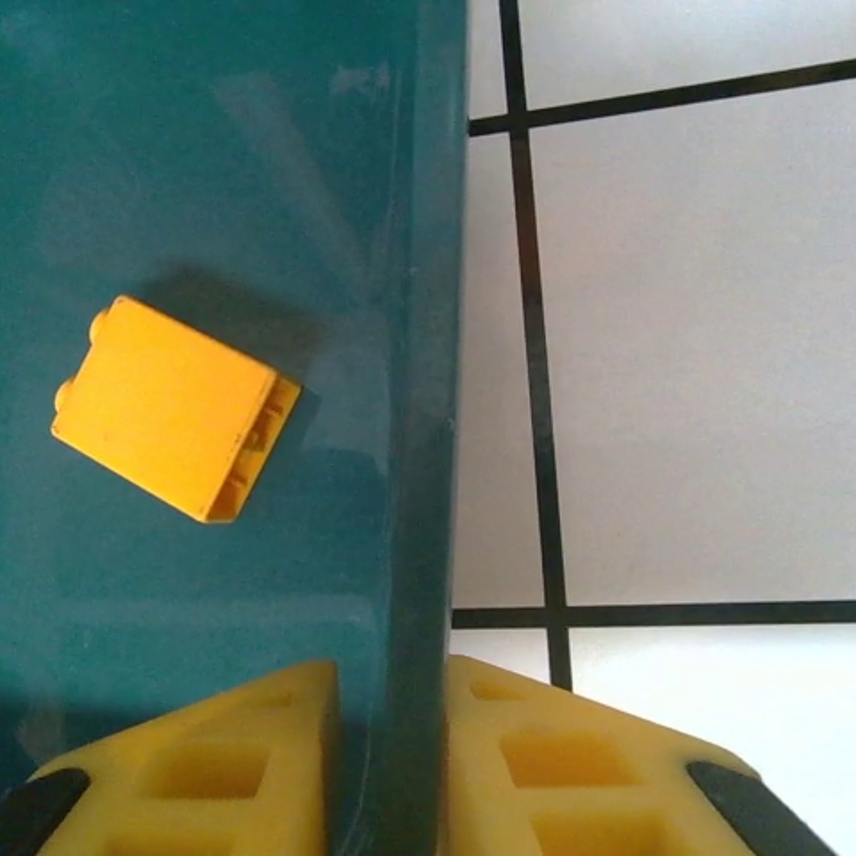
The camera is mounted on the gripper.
For the longest reach from an image edge to the yellow lego at (164, 405), should the arm enter from the right or left edge?
right

Say the yellow lego at (164, 405) is blown leftward. Does it drift toward the middle or the edge of the image?
the edge

